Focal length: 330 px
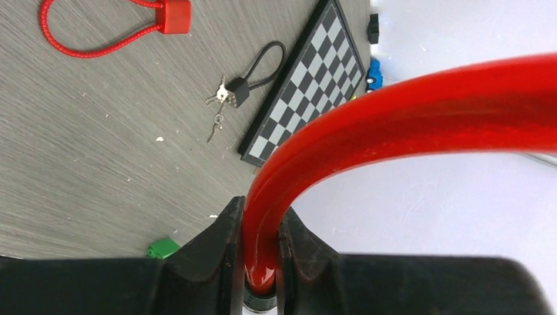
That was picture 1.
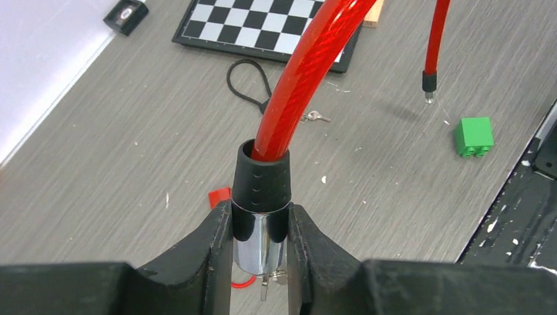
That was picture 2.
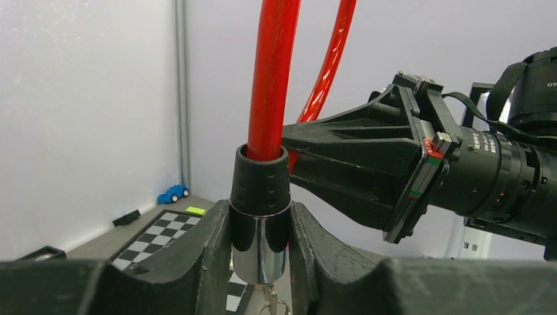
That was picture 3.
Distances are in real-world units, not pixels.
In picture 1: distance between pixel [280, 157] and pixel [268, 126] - 49.2 centimetres
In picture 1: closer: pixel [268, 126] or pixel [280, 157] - pixel [280, 157]
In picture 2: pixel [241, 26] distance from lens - 57.2 centimetres
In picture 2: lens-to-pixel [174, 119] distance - 55.9 centimetres
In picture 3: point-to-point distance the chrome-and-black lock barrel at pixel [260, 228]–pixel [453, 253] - 44.9 centimetres
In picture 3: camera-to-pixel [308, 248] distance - 9.5 centimetres
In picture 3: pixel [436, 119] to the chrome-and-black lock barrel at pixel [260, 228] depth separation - 8.0 centimetres
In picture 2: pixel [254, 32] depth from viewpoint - 56.2 centimetres
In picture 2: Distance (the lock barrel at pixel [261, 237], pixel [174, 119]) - 47.0 centimetres
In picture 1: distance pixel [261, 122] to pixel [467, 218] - 57.9 centimetres
